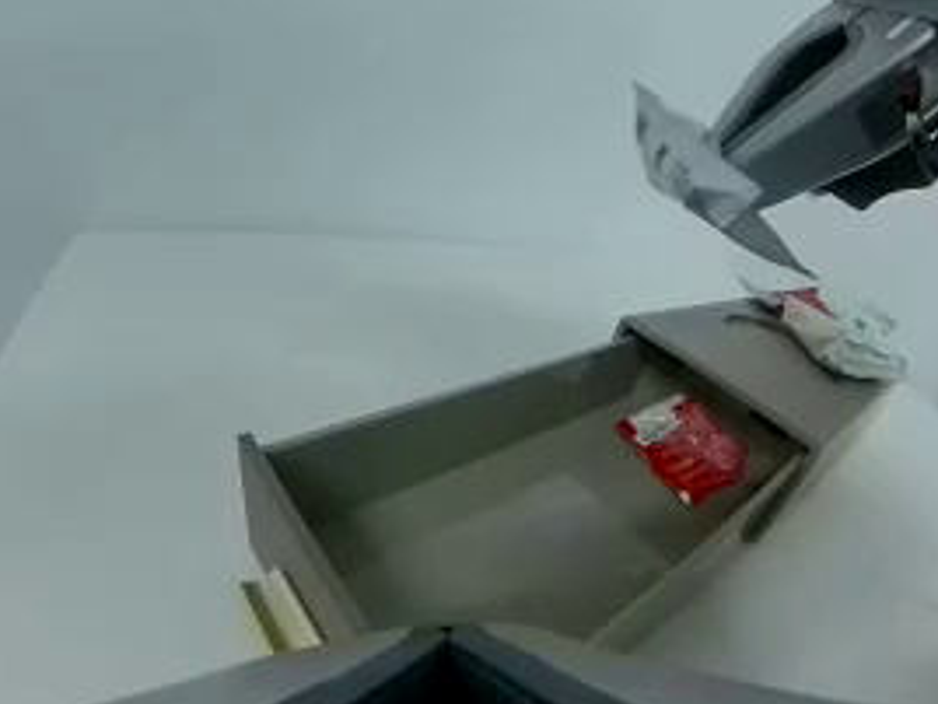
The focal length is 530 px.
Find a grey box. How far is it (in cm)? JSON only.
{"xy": [439, 432], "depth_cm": 21.5}
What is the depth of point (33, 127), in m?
0.345
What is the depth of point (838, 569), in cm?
23.5
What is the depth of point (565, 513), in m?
0.226
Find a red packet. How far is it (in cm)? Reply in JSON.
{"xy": [680, 443], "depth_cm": 26.1}
